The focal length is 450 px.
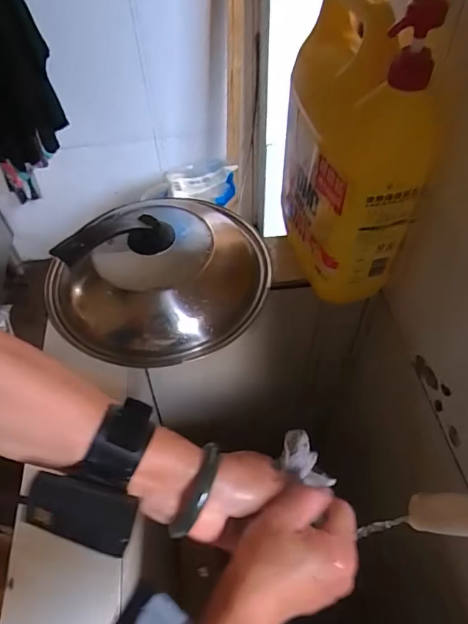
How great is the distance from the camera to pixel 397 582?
0.512 m

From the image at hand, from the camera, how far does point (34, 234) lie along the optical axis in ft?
4.973

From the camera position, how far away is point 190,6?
3.353ft

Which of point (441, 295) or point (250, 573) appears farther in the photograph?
point (441, 295)

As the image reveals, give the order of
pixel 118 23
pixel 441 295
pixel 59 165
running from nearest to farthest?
1. pixel 441 295
2. pixel 118 23
3. pixel 59 165

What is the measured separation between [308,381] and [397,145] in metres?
0.398

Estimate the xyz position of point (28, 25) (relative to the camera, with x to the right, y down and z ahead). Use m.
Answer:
(-0.428, -0.595, 0.948)

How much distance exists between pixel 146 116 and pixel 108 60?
180 millimetres

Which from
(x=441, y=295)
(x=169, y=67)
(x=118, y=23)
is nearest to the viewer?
(x=441, y=295)

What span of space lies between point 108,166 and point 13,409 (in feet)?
4.028

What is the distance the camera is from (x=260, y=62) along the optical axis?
1286 mm

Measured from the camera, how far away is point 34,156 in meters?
1.216

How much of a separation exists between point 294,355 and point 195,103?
0.826m

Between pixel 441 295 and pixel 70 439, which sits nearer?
pixel 70 439

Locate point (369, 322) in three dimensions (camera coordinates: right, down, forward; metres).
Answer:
(0.202, 0.017, 0.682)

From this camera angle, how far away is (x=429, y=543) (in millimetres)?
515

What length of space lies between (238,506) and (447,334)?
0.482m

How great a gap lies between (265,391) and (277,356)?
0.064 m

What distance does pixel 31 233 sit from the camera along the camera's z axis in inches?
59.41

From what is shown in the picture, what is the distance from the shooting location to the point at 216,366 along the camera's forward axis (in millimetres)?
768

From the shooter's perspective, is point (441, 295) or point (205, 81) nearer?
point (441, 295)

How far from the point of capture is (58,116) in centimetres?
114.5

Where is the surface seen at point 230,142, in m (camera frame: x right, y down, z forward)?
(-0.009, -0.485, 1.311)
